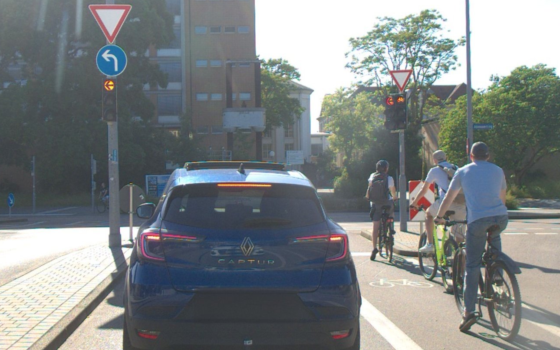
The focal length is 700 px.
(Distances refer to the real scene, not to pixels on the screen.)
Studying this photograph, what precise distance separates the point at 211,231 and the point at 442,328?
3.38m

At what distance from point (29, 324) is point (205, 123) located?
7314 cm

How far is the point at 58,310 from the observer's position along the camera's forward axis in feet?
23.5

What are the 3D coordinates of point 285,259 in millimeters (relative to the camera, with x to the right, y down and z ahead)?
(38, 558, 4859)

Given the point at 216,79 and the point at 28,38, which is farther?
the point at 216,79

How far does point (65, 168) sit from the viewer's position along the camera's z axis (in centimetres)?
5577

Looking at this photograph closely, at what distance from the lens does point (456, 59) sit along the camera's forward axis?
74.9 metres

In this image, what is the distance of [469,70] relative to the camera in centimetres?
2610

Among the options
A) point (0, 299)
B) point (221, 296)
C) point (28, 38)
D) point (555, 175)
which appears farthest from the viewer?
point (555, 175)

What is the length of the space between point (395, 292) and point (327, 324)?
178 inches

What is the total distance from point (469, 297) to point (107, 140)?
47.1 meters

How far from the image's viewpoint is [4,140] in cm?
5007

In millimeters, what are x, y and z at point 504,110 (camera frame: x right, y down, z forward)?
(13547, -3719, 43282)

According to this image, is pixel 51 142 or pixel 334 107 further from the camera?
pixel 334 107

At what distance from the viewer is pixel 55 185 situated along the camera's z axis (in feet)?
203

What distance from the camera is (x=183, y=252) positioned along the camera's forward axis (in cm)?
485

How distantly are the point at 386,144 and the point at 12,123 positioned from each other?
25929 millimetres

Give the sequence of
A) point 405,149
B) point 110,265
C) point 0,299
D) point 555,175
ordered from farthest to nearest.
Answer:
1. point 555,175
2. point 405,149
3. point 110,265
4. point 0,299

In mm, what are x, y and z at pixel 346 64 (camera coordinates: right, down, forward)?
(6503, -10321, 69108)

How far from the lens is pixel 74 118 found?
168ft

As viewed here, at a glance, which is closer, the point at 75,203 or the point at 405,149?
the point at 405,149

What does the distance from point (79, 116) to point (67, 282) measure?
146 feet

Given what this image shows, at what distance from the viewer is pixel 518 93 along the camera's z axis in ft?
147
